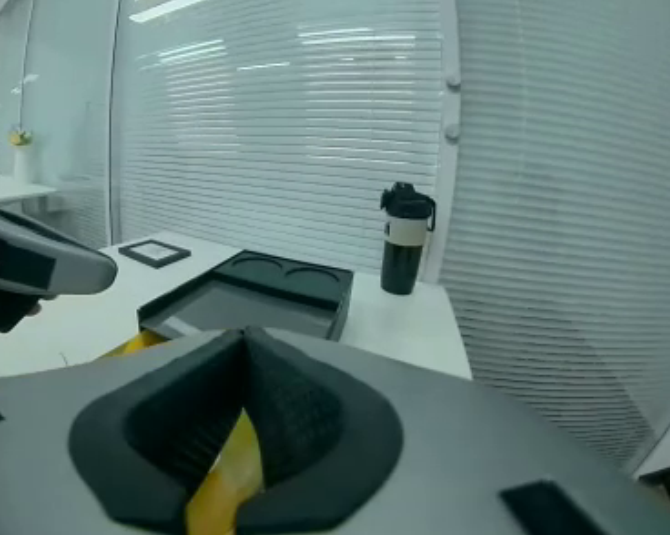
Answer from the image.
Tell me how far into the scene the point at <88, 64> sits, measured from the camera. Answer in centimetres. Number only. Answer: 58.9
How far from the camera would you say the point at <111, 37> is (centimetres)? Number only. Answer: 52.6
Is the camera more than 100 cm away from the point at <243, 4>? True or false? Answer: False.
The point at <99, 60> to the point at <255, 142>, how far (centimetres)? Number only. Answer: 80.3
